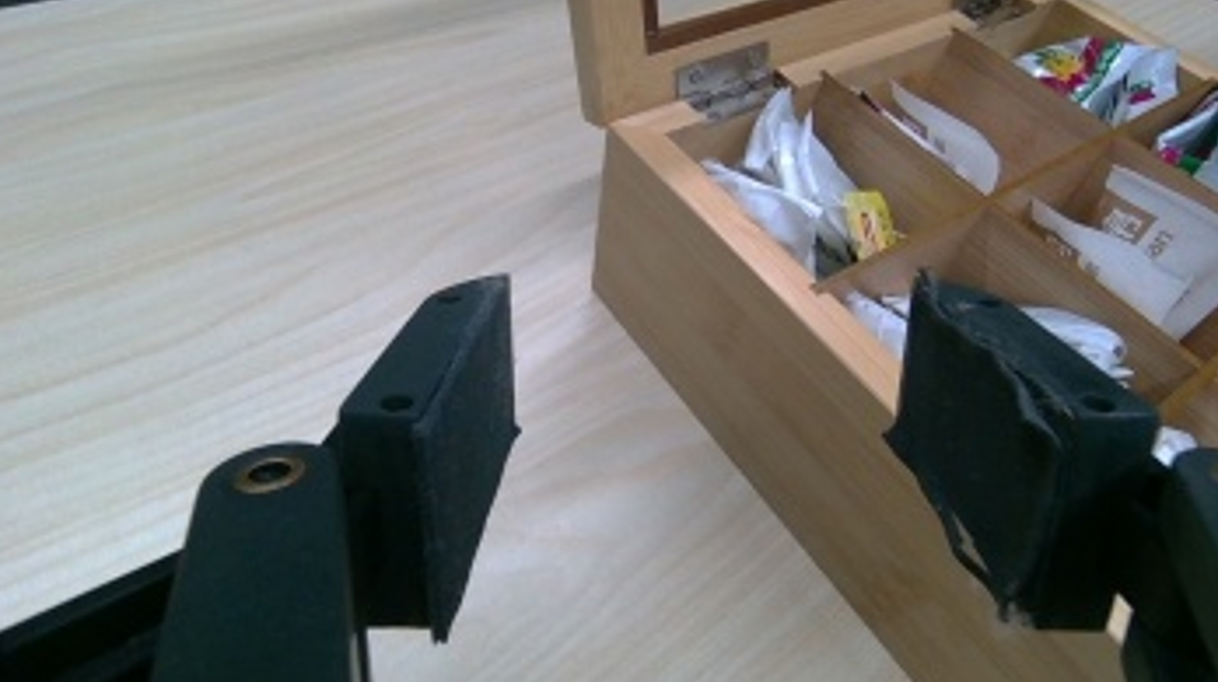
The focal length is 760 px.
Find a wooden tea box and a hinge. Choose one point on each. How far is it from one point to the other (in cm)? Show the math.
Wooden tea box: pixel (705, 22), depth ≈ 23.4 cm
Hinge: pixel (726, 85), depth ≈ 24.2 cm
Offset across the image ≈ 1.9 cm
Depth offset = 24.2 − 23.4 = 0.8 cm
Total distance = √(offset across the image² + depth offset²) = √(1.9² + 0.8²) = 2.1 cm
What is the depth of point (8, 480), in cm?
20.8
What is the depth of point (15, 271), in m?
0.254
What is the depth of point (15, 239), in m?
0.263
